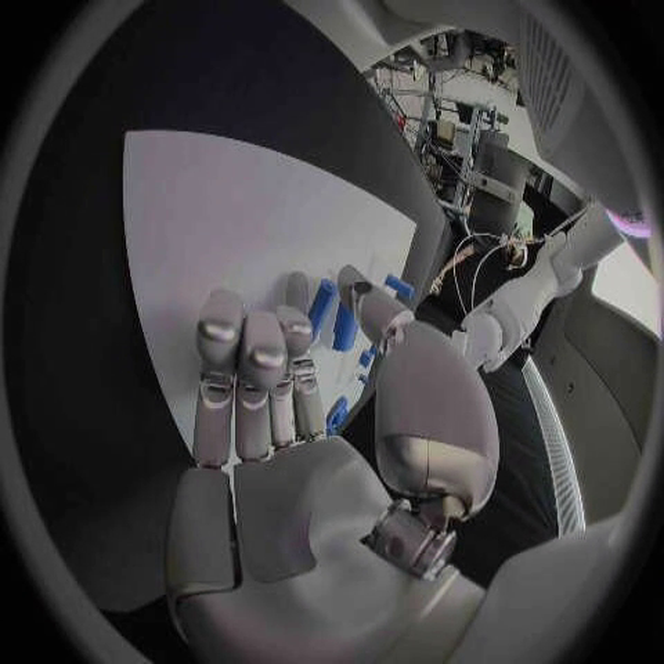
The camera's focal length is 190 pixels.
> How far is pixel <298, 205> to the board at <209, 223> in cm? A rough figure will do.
As the crow flies, pixel <298, 205> to the board at <209, 223> is 6 centimeters.
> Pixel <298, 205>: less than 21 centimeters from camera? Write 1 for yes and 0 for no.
1
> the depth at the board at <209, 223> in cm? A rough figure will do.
The estimated depth of the board at <209, 223> from the camera is 8 centimeters.
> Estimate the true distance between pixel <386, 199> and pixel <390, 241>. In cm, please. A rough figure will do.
The distance separating pixel <386, 199> and pixel <390, 241> is roughly 6 centimeters.
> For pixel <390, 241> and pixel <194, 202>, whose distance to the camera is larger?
Between pixel <390, 241> and pixel <194, 202>, the object deeper in the scene is pixel <390, 241>.
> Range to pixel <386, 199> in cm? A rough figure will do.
The depth at pixel <386, 199> is 20 centimeters.
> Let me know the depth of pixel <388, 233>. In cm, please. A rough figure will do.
The camera sees pixel <388, 233> at a depth of 23 centimeters.
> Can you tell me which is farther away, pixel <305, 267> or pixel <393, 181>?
For pixel <305, 267> versus pixel <393, 181>, the deeper object is pixel <393, 181>.
